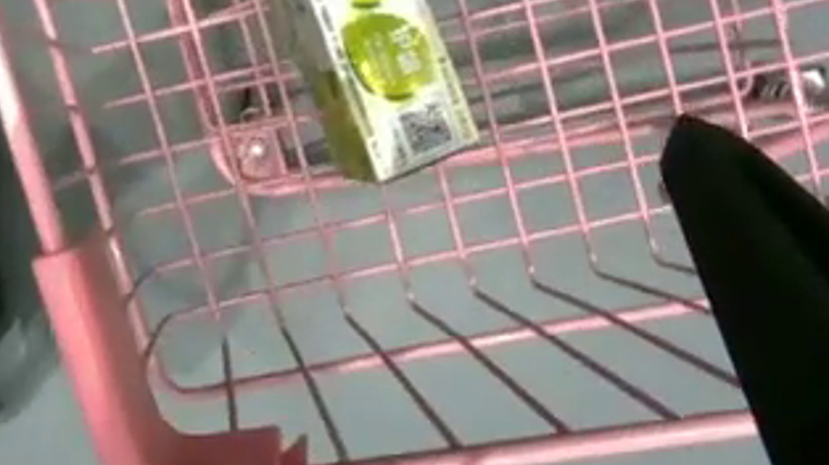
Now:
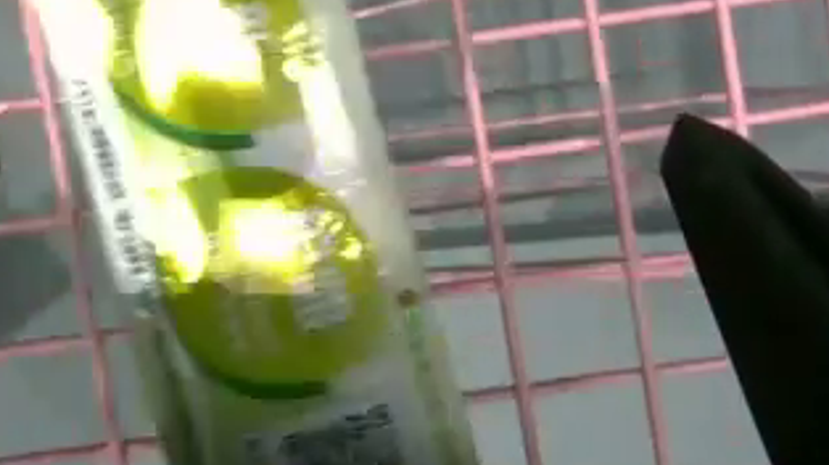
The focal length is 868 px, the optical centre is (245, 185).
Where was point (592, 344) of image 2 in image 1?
[577, 207]
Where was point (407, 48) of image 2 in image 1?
out of view
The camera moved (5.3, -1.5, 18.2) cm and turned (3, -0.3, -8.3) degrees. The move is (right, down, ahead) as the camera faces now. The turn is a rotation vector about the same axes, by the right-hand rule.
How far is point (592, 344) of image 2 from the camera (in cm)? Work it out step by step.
Match in image 1: (577, 207)
Lens distortion: small
Corrected for the turn = (577, 207) rotated by (-3, 0.3, 8.3) degrees = (574, 301)
Shift in y = 301 - 344 = -43 px
Pixels from centre = 301 - 185 = 116 px
Depth = (focal length · move down - pixels from centre · move ahead) / shift = (868 · (-1.5) - 116 · 18.2) / (-43) = (-1302 - 2111.2) / (-43) = -3413.2 / (-43) = 79.4 cm
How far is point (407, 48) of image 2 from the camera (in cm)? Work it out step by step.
Match in image 1: out of view, so can't triangulate
Depth by eye ≈ 75.9 cm
